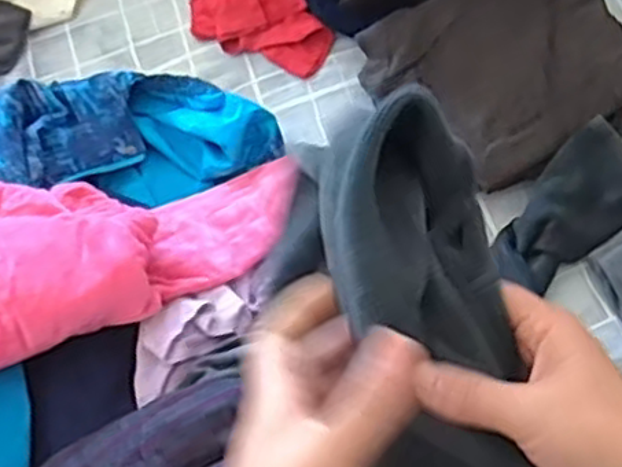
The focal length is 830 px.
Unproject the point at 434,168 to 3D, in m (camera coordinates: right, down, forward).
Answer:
(0.060, -0.031, 0.392)

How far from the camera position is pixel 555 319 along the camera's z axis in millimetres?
341

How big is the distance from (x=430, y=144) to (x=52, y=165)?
723 millimetres

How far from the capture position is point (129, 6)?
1.216m

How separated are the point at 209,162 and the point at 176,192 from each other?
0.191ft

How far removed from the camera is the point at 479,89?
0.977 metres

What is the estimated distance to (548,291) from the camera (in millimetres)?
916

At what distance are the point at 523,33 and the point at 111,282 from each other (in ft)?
1.787

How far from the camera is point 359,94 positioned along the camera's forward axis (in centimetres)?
106.5

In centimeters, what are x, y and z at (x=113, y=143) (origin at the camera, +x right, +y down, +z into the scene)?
(-22.7, -10.9, 105.4)

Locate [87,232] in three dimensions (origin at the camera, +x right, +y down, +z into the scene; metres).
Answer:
(-0.210, -0.002, 0.870)

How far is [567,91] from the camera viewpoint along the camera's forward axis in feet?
3.111

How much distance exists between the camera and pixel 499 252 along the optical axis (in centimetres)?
90.4

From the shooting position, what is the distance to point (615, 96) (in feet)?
3.057

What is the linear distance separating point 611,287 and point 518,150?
7.50 inches

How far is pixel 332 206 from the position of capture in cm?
37.0
